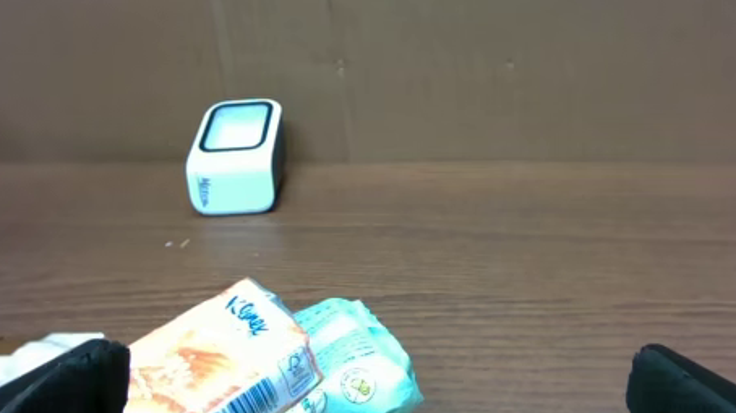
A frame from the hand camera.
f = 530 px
Query: How much further along its pointing direction must the tool tip go to reach the level of the orange Kleenex tissue pack @ [224, 365] in cm? Use a full sentence.
Result: The remaining forward travel before the fingers are even with the orange Kleenex tissue pack @ [224, 365] is 6.5 cm.
Query: How far is it from the fingertips to the teal packet @ [363, 399] in cm? Reply in plain English.
Result: Straight-line range from the fingertips to the teal packet @ [363, 399]: 10.3 cm.
Query: Can you confirm the orange Kleenex tissue pack @ [224, 365] lies to the right of the end effector? (yes/no)
Result: no
